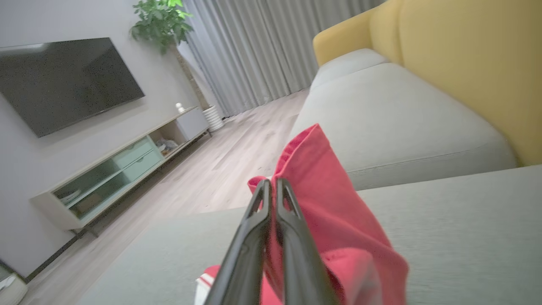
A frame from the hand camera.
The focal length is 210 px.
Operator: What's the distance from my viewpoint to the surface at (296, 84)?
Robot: 3.46 m
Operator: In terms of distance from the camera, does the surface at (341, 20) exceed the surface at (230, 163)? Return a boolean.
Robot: True
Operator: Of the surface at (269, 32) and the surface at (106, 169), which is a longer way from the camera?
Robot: The surface at (269, 32)
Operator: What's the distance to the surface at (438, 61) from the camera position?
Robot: 0.70 m
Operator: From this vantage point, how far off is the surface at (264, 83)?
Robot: 3.60 m
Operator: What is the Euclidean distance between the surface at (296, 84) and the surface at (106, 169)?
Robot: 2.86 m
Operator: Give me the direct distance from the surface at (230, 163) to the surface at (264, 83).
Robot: 2.24 m
